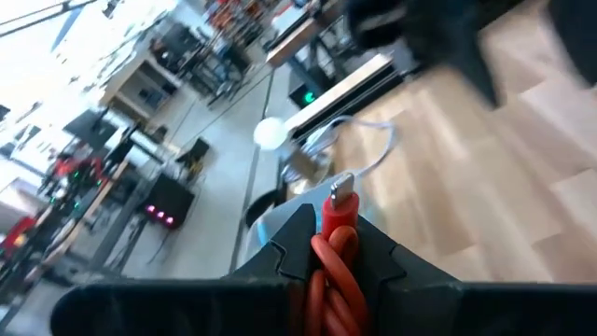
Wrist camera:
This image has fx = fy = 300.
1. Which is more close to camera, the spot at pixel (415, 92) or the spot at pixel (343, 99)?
The spot at pixel (415, 92), it seems.
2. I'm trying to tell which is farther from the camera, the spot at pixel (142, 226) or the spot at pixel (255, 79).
I think the spot at pixel (255, 79).
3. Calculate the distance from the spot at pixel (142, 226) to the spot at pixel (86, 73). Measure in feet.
About 9.2 feet.
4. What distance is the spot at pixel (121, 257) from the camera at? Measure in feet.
The camera is 10.1 feet from the spot at pixel (121, 257).
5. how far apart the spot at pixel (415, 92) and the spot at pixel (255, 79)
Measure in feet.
Straight line: 15.8 feet.
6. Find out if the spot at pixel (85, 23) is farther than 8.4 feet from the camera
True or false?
True
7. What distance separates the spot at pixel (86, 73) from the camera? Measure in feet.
I'd estimate 14.8 feet.
